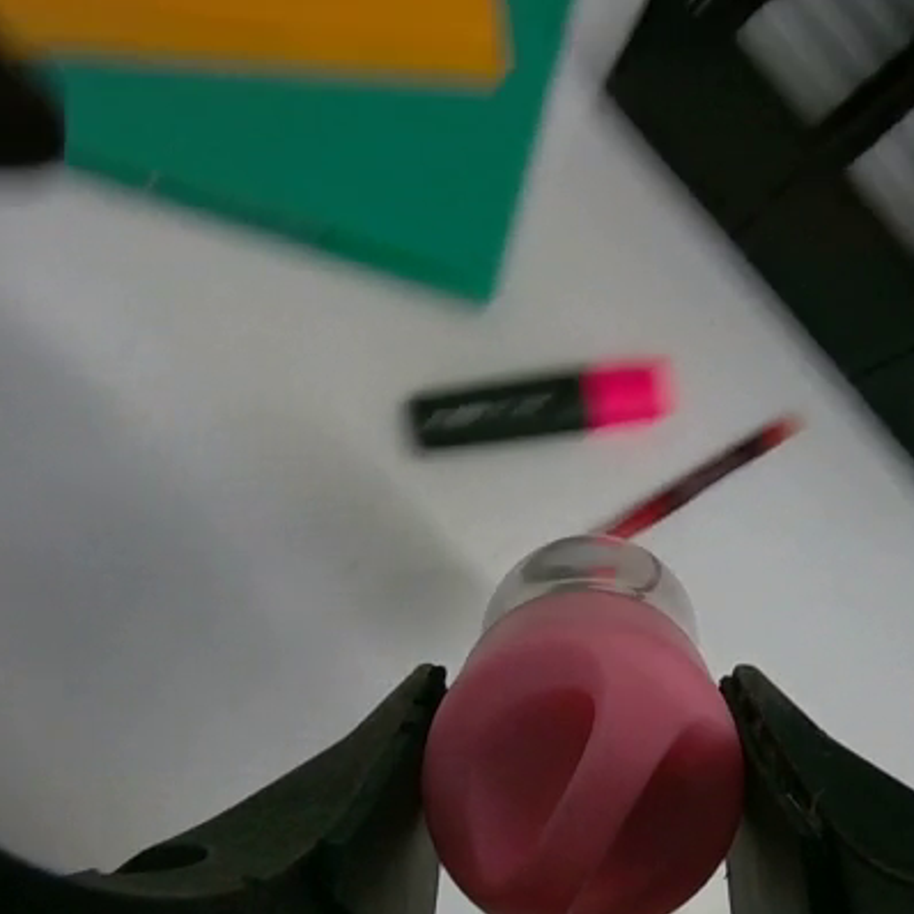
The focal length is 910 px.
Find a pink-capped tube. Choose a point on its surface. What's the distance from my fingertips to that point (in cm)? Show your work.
Where the fingertips would meet: at (577, 686), depth ≈ 14.9 cm
Pink-capped tube: at (584, 814), depth ≈ 10.1 cm
Forward = object depth - fingertip depth = 10.1 - 14.9 = -4.8 cm
Right of the fingertips ≈ 0.1 cm
Down from the fingertips ≈ 0.7 cm
Distance = sqrt(forward^2 + right^2 + down^2) = sqrt((-4.8)^2 + 0.1^2 + 0.7^2) = 4.9 cm
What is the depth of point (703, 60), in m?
0.328
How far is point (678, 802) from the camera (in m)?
0.105
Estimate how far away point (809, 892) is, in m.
0.081
